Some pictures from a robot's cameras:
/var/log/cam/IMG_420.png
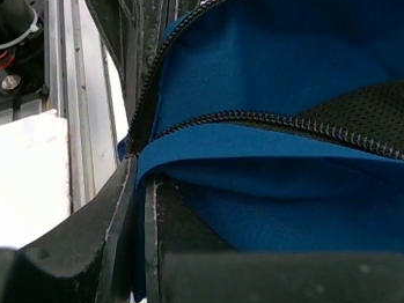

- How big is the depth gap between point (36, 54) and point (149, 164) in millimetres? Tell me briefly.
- Point (36, 54) is farther by 331 millimeters.
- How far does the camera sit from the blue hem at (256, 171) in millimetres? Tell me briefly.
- Approximately 141 millimeters.
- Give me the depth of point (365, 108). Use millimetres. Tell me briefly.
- The camera is 201 millimeters from point (365, 108).
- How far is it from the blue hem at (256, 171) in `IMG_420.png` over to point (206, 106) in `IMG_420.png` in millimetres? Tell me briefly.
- Straight line: 28 millimeters.
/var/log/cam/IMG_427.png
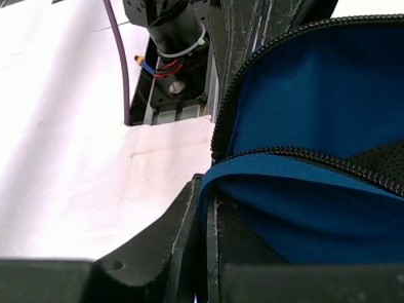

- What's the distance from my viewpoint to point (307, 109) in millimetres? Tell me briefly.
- 165 millimeters from the camera.
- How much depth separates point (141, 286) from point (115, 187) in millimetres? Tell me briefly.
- 384 millimeters, approximately.
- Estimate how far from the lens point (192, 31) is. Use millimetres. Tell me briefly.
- 475 millimeters or so.
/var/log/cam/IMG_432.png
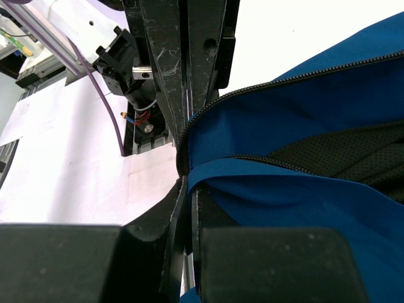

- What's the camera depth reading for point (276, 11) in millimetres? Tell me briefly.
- 512 millimeters from the camera.
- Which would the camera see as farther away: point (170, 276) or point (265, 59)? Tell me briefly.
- Point (265, 59) lies farther out.
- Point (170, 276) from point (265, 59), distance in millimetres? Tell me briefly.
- ~457 millimeters
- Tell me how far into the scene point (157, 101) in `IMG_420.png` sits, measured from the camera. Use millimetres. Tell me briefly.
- Maybe 153 millimeters.
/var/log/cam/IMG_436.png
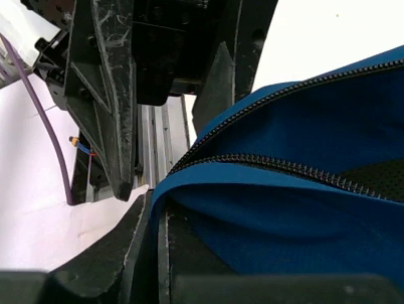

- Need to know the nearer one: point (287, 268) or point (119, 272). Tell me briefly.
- Closer: point (119, 272)
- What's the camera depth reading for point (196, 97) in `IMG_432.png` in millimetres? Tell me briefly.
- The depth is 158 millimeters.
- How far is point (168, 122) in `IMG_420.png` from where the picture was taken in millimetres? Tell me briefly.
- Point (168, 122) in `IMG_420.png` sits about 152 millimeters away.
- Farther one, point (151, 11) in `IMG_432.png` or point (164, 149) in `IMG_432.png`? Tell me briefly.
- The more distant is point (164, 149) in `IMG_432.png`.
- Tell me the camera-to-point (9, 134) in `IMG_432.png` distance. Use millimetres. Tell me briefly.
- Roughly 771 millimeters.
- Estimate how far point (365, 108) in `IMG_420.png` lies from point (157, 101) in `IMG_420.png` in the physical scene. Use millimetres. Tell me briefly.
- I get 97 millimeters.
